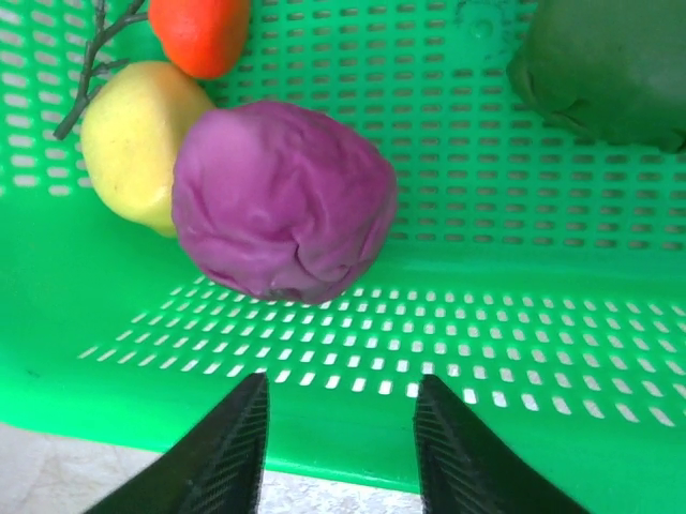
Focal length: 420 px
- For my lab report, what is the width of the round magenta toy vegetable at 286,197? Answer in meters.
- 0.070 m
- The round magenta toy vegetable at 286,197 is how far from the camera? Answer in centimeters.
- 11.7 cm, roughly.
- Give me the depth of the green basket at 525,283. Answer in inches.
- Looks like 6.7 in.
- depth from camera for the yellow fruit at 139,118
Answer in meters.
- The yellow fruit at 139,118 sits about 0.151 m away.
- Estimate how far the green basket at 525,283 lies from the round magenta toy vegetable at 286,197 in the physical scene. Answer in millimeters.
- About 107 mm.
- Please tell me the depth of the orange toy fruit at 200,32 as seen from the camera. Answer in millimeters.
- Depth: 153 mm.
